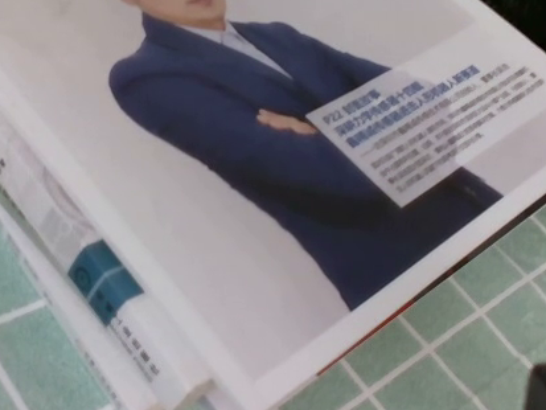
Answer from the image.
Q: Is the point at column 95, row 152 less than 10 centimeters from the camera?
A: no
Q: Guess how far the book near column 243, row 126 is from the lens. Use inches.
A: 10.7 inches, roughly.
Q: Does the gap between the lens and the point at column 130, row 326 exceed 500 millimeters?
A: no
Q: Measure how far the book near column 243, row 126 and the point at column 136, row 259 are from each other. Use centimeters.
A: I get 6.7 centimeters.
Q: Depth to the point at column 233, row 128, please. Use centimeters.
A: That's 26.9 centimeters.
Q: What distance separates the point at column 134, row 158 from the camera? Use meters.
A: Estimated at 0.250 meters.
